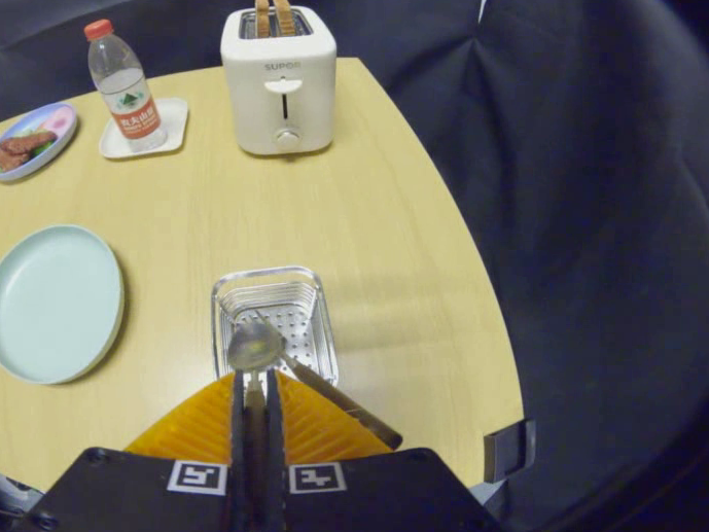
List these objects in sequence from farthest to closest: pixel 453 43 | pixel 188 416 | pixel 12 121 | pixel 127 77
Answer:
1. pixel 453 43
2. pixel 12 121
3. pixel 127 77
4. pixel 188 416

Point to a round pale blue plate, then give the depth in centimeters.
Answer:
[54,303], 25.1 centimeters

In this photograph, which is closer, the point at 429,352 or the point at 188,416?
the point at 188,416

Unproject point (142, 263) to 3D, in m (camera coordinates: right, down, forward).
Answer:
(-0.223, 0.002, 0.302)

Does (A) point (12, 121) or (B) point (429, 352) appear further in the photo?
(A) point (12, 121)

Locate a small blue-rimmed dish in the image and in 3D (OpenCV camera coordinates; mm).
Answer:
(32, 140), at (-516, -233, 309)

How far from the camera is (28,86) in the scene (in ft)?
1.192

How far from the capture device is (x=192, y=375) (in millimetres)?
263

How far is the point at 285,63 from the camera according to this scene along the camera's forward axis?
0.257 m

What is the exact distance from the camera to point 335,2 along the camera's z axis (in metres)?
0.492

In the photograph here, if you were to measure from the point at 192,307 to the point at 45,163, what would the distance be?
1.283 feet

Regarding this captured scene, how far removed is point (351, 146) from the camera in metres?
0.420

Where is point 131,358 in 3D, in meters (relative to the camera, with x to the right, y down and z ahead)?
(-0.204, 0.111, 0.254)

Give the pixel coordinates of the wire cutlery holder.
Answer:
(274, 318)

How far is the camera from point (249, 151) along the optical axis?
0.377 m

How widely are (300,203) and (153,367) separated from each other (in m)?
0.257

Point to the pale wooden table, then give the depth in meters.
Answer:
[377,237], 0.360 meters

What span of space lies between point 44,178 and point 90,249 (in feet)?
0.719

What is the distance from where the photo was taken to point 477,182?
0.842m

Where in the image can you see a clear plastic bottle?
(126, 87)

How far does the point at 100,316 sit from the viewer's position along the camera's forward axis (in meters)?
0.259

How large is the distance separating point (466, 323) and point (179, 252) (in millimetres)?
314

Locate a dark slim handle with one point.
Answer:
(341, 399)
